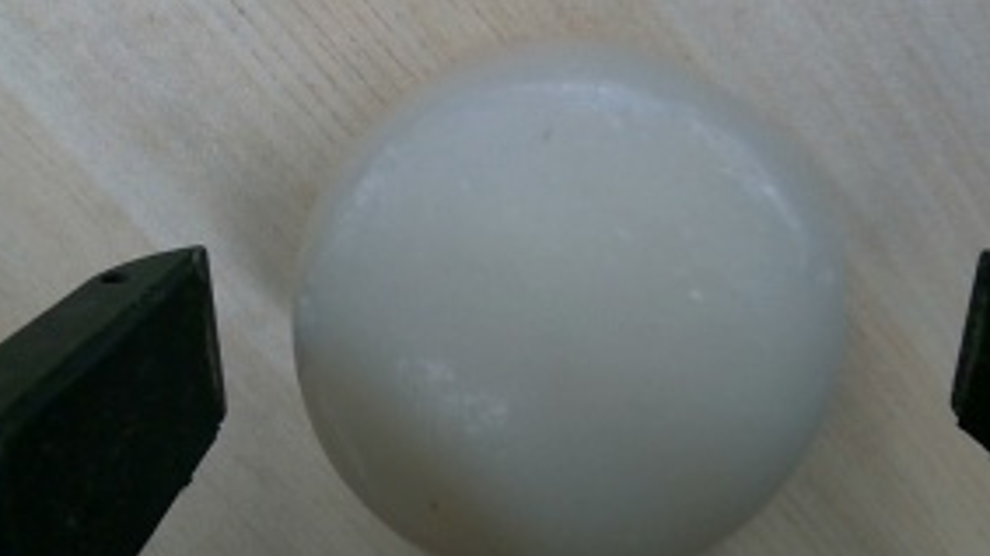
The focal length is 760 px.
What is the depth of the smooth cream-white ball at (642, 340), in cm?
9.0
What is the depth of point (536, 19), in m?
0.114
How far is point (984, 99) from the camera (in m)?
0.119
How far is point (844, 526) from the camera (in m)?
0.132
